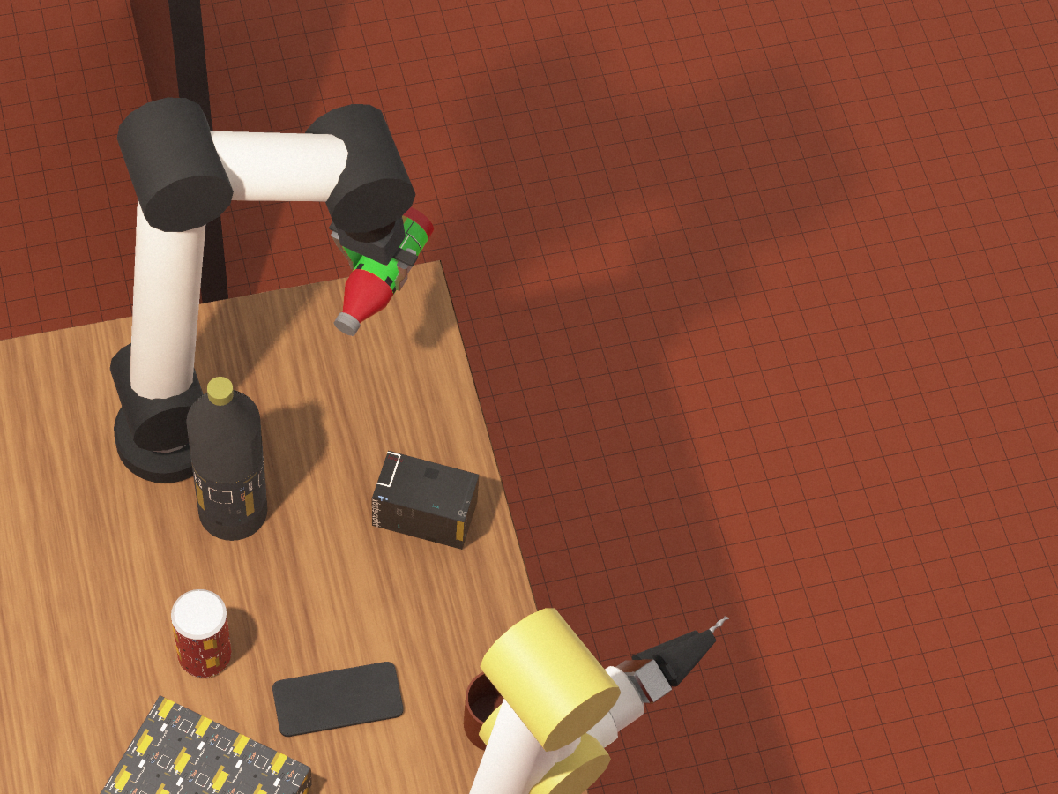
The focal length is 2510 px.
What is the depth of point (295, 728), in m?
3.055
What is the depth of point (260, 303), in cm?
336.5
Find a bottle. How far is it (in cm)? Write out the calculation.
Position in the image: (227, 461)
Edges: (191, 461), (262, 455)
Span in pixels = sqrt((262 - 191)^2 + (461 - 455)^2) = 71 px
Real span: about 8.6 cm
Depth = focal length * real span / span in pixels = 2510 * 8.6 / 71 = 304.0 cm
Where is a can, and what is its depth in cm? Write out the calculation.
Position in the image: (201, 632)
Edges: (175, 636), (227, 630)
Span in pixels = sqrt((227 - 175)^2 + (636 - 630)^2) = 52 px
Real span: about 6.3 cm
Depth = focal length * real span / span in pixels = 2510 * 6.3 / 52 = 304.1 cm
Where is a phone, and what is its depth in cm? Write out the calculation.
Position in the image: (337, 699)
Edges: (275, 710), (399, 688)
Span in pixels = sqrt((399 - 275)^2 + (710 - 688)^2) = 126 px
Real span: about 15.3 cm
Depth = focal length * real span / span in pixels = 2510 * 15.3 / 126 = 304.8 cm
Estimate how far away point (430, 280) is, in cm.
339.7
